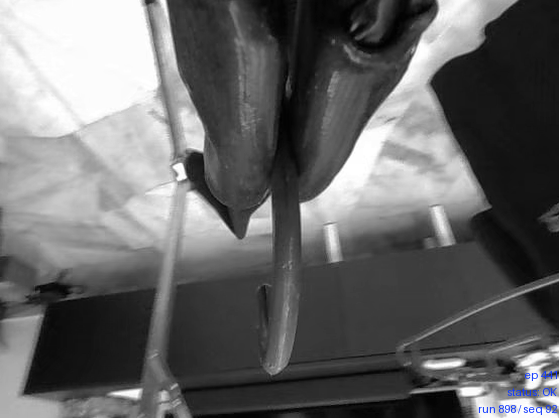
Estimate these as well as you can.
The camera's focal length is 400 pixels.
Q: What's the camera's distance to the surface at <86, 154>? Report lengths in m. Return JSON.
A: {"estimate_m": 1.121}
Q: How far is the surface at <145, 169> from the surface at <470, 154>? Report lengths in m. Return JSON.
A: {"estimate_m": 0.870}
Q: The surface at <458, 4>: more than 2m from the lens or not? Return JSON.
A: {"estimate": false}
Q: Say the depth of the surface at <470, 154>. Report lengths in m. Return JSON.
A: {"estimate_m": 0.772}
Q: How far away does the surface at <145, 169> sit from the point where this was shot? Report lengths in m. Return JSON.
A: {"estimate_m": 1.194}
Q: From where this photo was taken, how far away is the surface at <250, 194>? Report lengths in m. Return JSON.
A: {"estimate_m": 0.084}
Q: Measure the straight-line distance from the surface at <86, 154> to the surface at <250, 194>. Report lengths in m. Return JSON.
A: {"estimate_m": 1.179}
